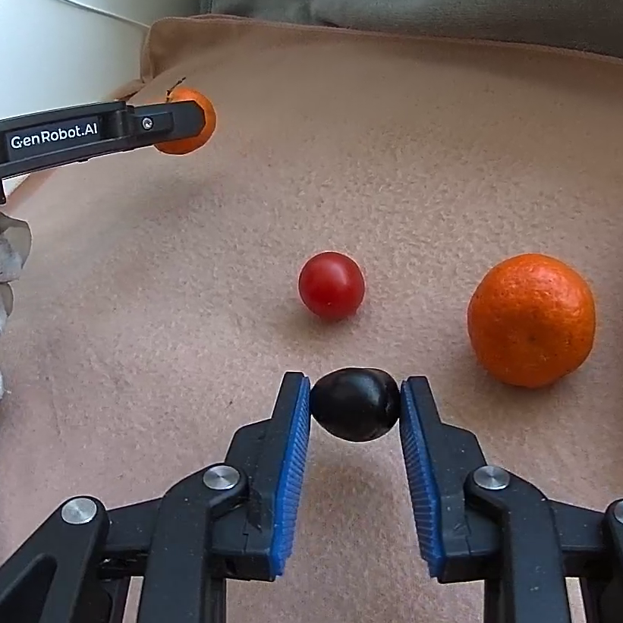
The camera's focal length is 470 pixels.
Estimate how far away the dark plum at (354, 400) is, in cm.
12.5
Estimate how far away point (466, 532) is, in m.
0.066
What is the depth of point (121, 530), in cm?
6.5
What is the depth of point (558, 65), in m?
0.240
